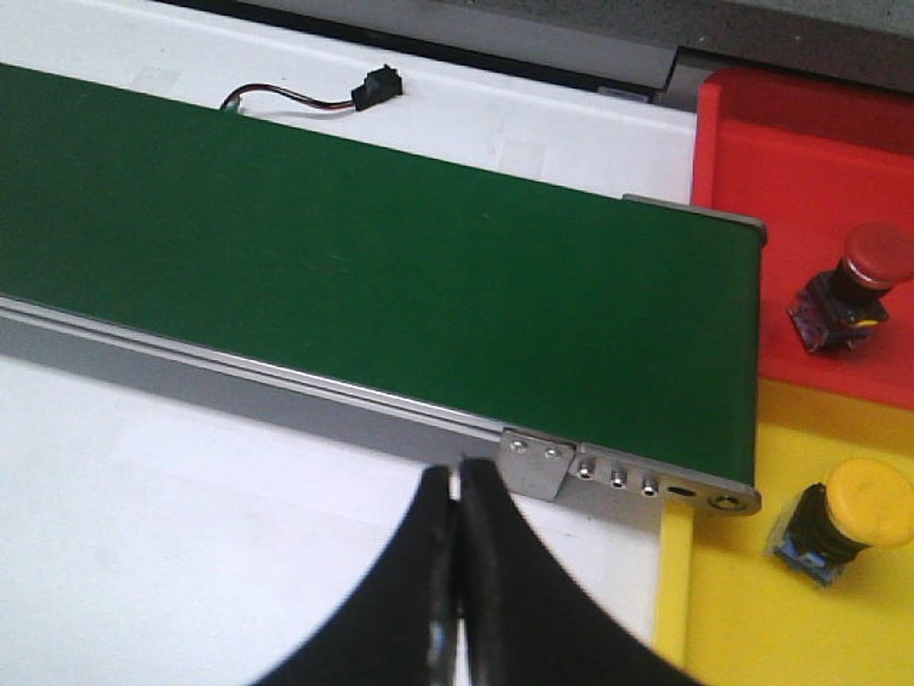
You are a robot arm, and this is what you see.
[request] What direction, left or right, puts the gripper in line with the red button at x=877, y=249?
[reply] Right
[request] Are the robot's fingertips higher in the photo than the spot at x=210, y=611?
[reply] Yes
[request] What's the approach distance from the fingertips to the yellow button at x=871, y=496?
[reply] About 15.5cm
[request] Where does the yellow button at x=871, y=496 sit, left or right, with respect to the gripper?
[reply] Right
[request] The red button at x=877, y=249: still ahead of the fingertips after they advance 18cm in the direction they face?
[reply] Yes
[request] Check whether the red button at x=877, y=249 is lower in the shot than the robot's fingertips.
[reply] No
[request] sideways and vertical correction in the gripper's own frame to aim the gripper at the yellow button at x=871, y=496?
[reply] 17.0cm right, then 9.9cm down
